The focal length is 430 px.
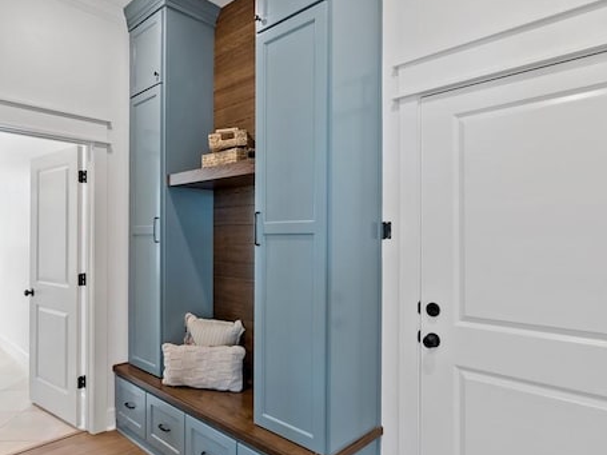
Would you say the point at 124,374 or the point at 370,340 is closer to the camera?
the point at 370,340

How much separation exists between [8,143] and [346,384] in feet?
15.4

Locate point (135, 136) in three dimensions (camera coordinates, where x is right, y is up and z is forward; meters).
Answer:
(-1.17, 0.63, 2.94)

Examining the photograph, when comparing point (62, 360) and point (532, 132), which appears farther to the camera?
point (62, 360)

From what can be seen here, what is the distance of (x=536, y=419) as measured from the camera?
1621mm

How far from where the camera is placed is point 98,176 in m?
2.83

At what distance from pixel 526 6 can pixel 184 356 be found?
7.69ft

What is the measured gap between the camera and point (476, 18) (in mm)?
1765

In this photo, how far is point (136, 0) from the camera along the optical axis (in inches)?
111

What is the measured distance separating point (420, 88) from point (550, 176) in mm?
651

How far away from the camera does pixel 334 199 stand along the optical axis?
5.84 ft

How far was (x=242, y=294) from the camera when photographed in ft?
9.06

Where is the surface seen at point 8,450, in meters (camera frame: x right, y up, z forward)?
(-1.83, -1.38, 2.57)

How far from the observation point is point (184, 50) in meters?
2.81

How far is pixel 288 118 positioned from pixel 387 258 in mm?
793

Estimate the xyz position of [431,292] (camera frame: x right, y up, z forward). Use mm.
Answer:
(558, -287, 1896)

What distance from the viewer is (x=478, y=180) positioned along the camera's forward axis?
5.81 ft

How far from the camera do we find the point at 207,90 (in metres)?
2.95

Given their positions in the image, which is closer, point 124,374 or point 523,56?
point 523,56

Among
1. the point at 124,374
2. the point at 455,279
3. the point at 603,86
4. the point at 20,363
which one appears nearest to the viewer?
the point at 603,86

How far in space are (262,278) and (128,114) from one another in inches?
69.1

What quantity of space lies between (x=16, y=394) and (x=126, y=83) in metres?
2.73

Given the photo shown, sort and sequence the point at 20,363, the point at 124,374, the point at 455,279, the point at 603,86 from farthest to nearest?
the point at 20,363, the point at 124,374, the point at 455,279, the point at 603,86
